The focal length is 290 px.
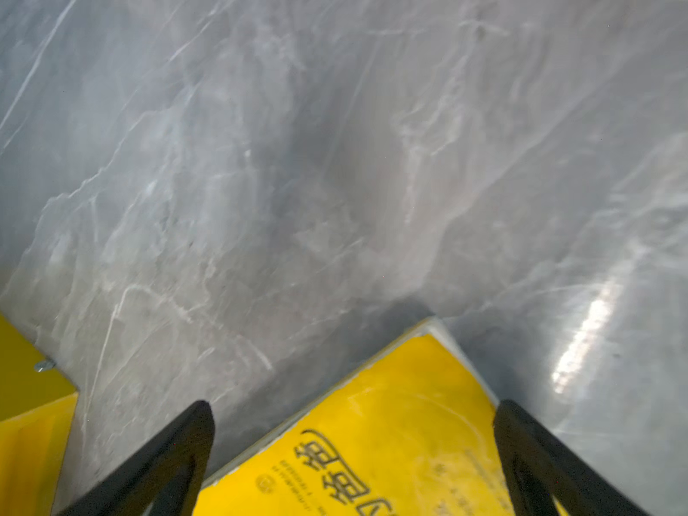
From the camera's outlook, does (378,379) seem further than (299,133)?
No

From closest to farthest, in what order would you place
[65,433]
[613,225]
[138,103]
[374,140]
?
[613,225], [374,140], [138,103], [65,433]

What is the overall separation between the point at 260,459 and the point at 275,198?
0.11 m

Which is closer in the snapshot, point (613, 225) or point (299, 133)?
point (613, 225)

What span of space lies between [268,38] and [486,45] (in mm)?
107

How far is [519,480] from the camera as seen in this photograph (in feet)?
0.27

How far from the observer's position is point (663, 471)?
0.325 feet

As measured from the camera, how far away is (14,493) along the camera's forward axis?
23.8 cm

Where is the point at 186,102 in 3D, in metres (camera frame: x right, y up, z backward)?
(-0.092, 0.086, -0.171)

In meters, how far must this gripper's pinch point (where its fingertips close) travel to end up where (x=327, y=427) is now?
0.03

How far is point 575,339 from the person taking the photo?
106mm

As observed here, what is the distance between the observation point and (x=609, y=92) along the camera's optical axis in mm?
99

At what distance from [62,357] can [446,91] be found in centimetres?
31.0

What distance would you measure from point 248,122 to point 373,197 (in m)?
0.08

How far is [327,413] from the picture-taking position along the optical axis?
0.388ft

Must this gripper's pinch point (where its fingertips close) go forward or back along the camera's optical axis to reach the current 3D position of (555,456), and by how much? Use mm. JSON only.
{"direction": "back", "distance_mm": 28}

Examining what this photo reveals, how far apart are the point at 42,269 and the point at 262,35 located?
24.1cm

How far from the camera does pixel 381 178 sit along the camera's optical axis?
131 mm

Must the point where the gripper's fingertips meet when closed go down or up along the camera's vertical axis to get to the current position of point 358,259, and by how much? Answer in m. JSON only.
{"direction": "up", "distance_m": 0.047}

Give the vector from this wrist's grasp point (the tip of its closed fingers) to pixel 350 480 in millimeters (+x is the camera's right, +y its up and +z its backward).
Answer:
(1, -35, -22)

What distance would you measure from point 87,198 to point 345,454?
0.23m

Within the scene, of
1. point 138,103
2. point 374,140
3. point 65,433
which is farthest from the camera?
point 65,433

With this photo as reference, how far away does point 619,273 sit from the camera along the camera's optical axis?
0.10 metres

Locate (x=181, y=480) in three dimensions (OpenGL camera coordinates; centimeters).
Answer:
(-4.5, -5.8, -8.4)

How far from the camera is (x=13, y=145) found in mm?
242

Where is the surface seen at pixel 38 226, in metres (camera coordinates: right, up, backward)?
(-0.239, 0.023, -0.234)
